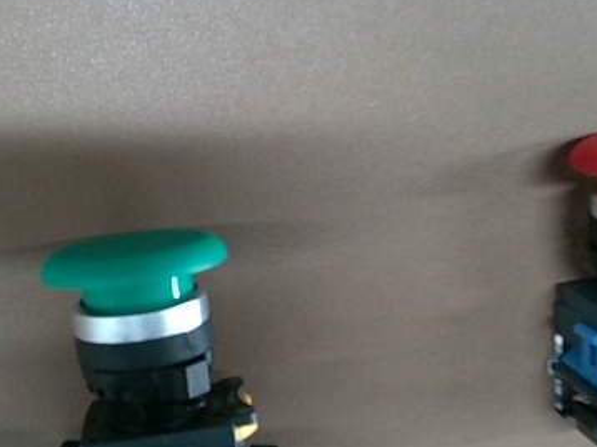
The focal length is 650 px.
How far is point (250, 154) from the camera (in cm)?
15.3
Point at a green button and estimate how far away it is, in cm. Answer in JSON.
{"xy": [137, 271], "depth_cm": 13.2}
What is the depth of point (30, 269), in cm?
15.3
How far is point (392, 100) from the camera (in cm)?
15.4
